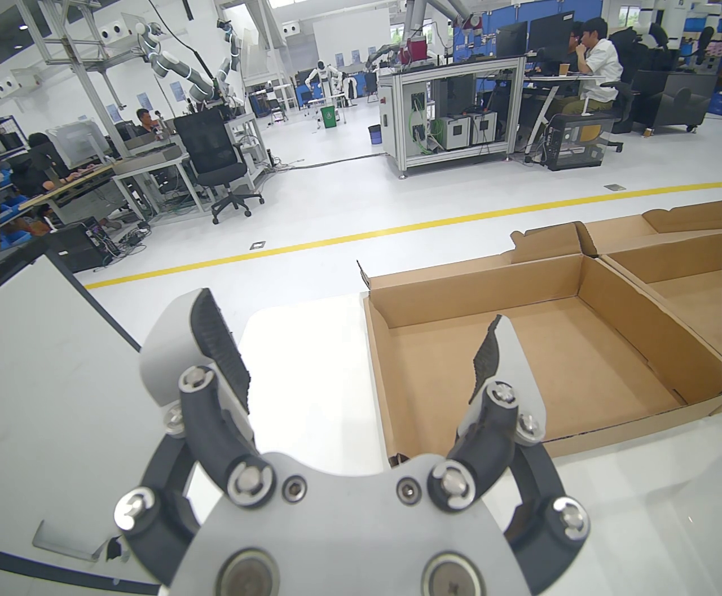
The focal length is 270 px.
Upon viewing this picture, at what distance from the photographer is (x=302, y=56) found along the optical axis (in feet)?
17.296

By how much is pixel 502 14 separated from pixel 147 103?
4827 mm

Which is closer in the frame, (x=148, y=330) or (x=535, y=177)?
(x=148, y=330)

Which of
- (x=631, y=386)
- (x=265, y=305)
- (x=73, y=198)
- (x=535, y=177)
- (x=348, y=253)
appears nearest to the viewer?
(x=631, y=386)

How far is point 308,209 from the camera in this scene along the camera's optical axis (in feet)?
9.167

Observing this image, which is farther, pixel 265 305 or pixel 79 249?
pixel 79 249

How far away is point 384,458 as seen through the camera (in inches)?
11.24

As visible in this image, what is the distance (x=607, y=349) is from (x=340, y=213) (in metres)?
2.483

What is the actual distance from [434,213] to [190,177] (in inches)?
116.65

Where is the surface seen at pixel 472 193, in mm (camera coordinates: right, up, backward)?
(1096, 984, -2414)

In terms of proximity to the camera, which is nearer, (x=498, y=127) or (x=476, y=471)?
(x=476, y=471)

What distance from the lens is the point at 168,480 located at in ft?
0.227

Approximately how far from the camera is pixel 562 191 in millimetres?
2194

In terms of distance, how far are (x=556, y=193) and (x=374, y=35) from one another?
15.776 feet

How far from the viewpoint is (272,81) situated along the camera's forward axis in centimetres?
562.9

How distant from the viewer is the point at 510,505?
225 millimetres

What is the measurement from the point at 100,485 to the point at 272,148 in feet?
18.757

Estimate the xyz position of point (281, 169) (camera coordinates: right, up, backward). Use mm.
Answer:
(-1080, 2040, -4095)

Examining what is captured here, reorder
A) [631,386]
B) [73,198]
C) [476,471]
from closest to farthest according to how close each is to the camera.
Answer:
1. [476,471]
2. [631,386]
3. [73,198]

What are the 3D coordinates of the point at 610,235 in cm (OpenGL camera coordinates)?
(55.0, 14.4, -54.2)

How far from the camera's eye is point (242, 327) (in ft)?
5.297

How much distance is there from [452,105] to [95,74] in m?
4.731

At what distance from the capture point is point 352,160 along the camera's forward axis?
3859 millimetres
